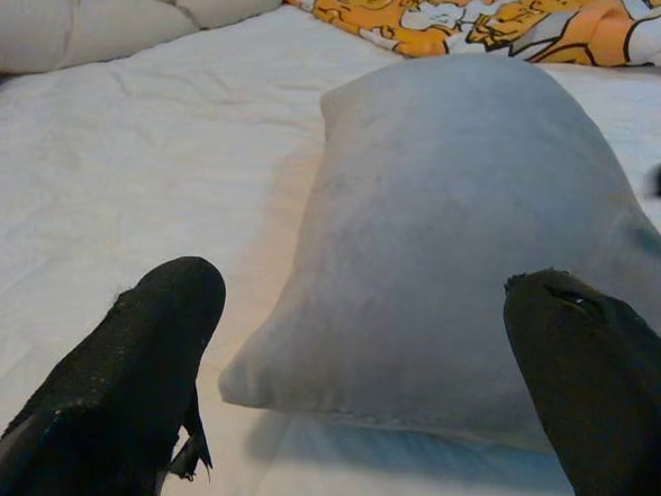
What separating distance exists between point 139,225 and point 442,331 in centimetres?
38.7

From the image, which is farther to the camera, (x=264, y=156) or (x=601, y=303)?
(x=264, y=156)

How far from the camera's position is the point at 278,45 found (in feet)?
2.93

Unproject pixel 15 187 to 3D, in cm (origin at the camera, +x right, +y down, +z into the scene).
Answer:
(-41.0, -7.9, 59.1)

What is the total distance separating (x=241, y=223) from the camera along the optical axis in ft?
1.58

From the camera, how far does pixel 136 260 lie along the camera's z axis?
0.45 metres

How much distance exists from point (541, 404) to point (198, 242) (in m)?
0.42

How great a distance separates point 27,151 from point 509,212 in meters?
0.70

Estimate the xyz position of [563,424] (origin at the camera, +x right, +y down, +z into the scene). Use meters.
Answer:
(0.039, 0.030, 0.078)

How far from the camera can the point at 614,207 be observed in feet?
0.82

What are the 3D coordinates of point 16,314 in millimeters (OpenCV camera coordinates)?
(-284, 60, 411)

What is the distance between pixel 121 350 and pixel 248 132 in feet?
1.99

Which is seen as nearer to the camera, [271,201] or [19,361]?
[19,361]

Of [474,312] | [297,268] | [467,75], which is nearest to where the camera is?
[474,312]

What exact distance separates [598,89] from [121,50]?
2.883 ft

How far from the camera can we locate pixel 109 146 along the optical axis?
25.57 inches

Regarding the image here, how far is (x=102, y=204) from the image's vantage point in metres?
0.54

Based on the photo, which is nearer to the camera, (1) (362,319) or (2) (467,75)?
(1) (362,319)

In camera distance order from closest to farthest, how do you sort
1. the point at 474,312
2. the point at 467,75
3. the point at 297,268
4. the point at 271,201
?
the point at 474,312 < the point at 297,268 < the point at 467,75 < the point at 271,201

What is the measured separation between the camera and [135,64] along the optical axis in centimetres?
89.6

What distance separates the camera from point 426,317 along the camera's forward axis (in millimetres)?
219

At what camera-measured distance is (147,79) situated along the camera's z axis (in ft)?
2.73

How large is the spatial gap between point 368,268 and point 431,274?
0.101 feet
